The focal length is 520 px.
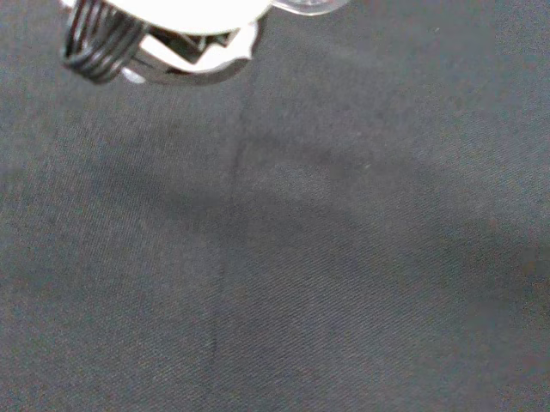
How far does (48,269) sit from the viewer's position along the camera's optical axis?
0.14 meters

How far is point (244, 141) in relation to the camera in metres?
0.18

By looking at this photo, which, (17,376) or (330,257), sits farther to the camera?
(330,257)

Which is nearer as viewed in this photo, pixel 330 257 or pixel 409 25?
pixel 330 257

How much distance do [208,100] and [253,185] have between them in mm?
37

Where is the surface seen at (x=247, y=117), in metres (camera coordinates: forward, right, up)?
(0.185, -0.011, 0.032)

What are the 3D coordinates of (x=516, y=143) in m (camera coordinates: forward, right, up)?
(0.204, 0.092, 0.024)

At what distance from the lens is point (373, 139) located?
0.626ft

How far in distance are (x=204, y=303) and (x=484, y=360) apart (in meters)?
0.08

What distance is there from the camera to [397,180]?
0.18m

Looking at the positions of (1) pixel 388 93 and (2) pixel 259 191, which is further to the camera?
(1) pixel 388 93

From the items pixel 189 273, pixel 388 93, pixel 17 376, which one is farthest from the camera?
pixel 388 93

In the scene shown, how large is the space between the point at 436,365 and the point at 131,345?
0.09m

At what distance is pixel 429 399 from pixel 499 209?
74mm

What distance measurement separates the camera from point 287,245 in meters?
0.16

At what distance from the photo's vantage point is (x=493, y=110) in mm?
210

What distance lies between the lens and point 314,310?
0.15 metres

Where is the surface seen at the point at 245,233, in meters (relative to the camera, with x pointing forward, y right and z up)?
(0.162, -0.010, -0.008)

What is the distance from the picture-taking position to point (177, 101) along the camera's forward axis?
0.18m

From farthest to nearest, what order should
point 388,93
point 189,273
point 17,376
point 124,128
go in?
point 388,93 > point 124,128 > point 189,273 > point 17,376

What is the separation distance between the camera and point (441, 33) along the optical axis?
0.748 ft

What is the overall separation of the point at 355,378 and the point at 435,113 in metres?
0.11

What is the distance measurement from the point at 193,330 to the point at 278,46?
116mm
